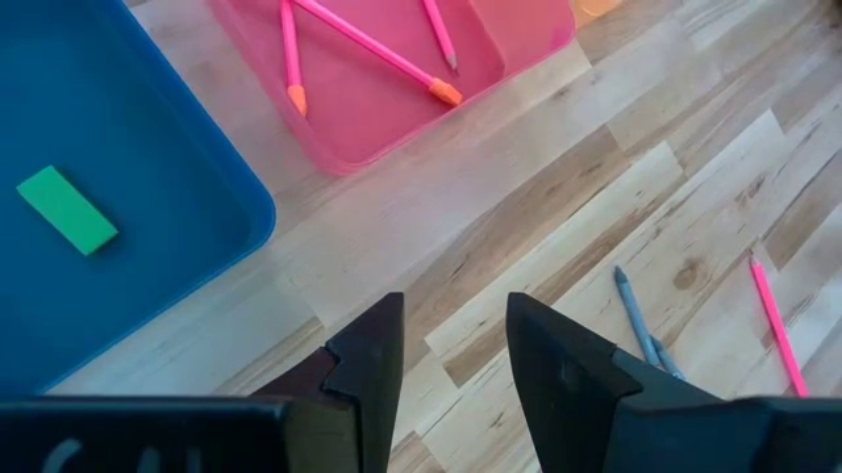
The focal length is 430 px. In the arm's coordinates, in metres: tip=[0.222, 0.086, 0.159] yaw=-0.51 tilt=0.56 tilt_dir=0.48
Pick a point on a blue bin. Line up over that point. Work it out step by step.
Blue bin: at (119, 157)
Going straight down, the gripper lands at: (353, 299)
Gap right in the image ≈ -0.133 m
Gap up in the image ≈ 0.080 m
Image right, in the arm's axes = (cos(yaw), sin(yaw)) = (cos(-0.51), sin(-0.51)) = (0.873, -0.488)
Image up, in the arm's axes = (-sin(yaw), cos(yaw)) = (0.488, 0.873)
Move = gap right × image right + gap up × image up = -0.133 × (0.873, -0.488) + 0.080 × (0.488, 0.873) = (-0.077, 0.135) m
Goal = tip + move = (0.222, 0.086) + (-0.077, 0.135) = (0.145, 0.221) m
Length of the move = √((-0.077)² + 0.135²) = 0.155 m
Lined up before moving (within 0.02 m)? 0.155 ≥ 0.02, so no
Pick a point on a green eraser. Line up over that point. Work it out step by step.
Green eraser: at (69, 209)
Going straight down, the gripper lands at: (353, 299)
Gap right in the image ≈ -0.152 m
Gap up in the image ≈ 0.049 m
Image right, in the arm's axes = (cos(yaw), sin(yaw)) = (cos(-0.51), sin(-0.51)) = (0.873, -0.488)
Image up, in the arm's axes = (-sin(yaw), cos(yaw)) = (0.488, 0.873)
Move = gap right × image right + gap up × image up = -0.152 × (0.873, -0.488) + 0.049 × (0.488, 0.873) = (-0.109, 0.117) m
Goal = tip + move = (0.222, 0.086) + (-0.109, 0.117) = (0.113, 0.203) m
Length of the move = √((-0.109)² + 0.117²) = 0.160 m
Lined up before moving (within 0.02 m)? 0.160 ≥ 0.02, so no
